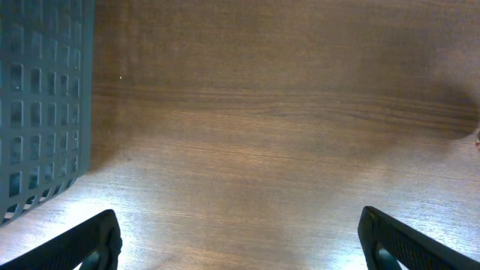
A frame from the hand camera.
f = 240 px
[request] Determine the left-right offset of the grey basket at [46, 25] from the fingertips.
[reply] Left 0.217 meters
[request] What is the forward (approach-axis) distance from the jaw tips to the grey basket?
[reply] 0.224 meters
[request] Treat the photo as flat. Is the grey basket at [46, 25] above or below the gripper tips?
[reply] Above
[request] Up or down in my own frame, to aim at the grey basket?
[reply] Up
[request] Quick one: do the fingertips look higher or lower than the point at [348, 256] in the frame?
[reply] Higher
